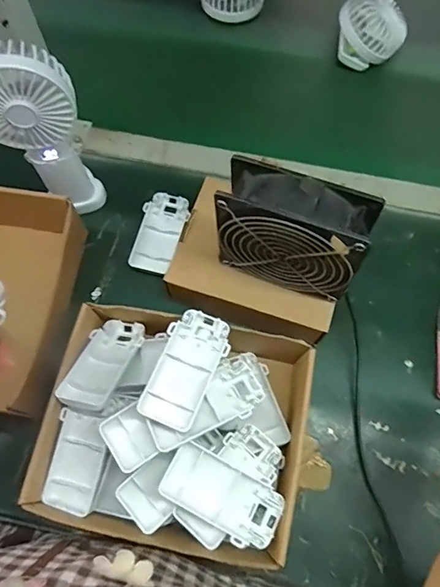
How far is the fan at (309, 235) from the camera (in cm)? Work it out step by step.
Endpoints: (213, 197), (370, 246)
Physical span ≈ 13.8 cm
Span in pixels = √((370 − 213)² + (246 − 197)²) = 164 px
Focal length ≈ 440 px
Distance from the camera = focal length × physical span / span in pixels = 440 × 13.8 / 164 = 37.0 cm
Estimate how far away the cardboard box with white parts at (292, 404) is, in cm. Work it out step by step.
Endpoints: (45, 409), (300, 464)
Physical span ≈ 22.9 cm
Span in pixels = √((300 − 45)² + (464 − 409)²) = 261 px
Distance from the camera = focal length × physical span / span in pixels = 440 × 22.9 / 261 = 38.6 cm
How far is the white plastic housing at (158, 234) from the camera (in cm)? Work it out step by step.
Endpoints: (170, 194), (149, 272)
Physical span ≈ 9.1 cm
Span in pixels = √((170 − 149)² + (272 − 194)²) = 81 px
Distance from the camera = focal length × physical span / span in pixels = 440 × 9.1 / 81 = 49.4 cm
